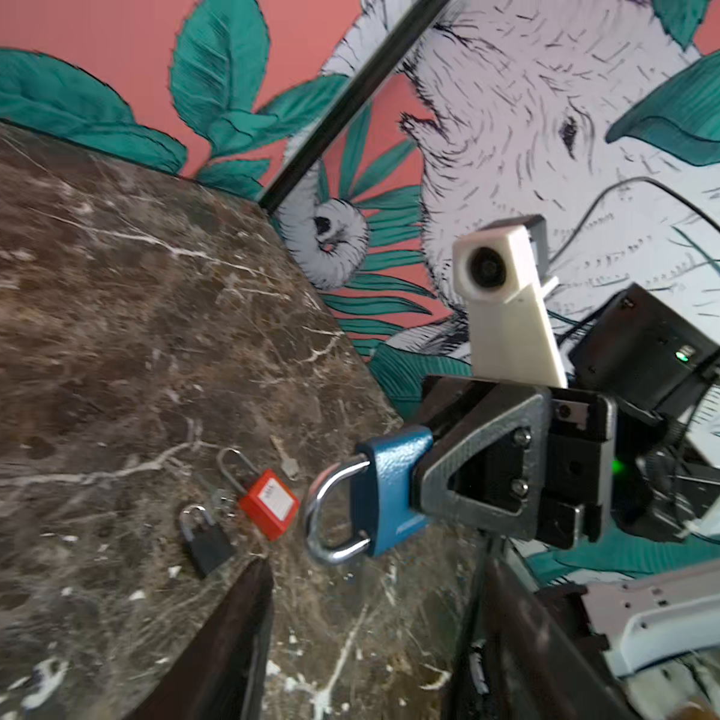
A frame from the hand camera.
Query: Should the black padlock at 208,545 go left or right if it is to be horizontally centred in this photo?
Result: right
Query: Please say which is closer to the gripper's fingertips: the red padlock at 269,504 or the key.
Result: red padlock
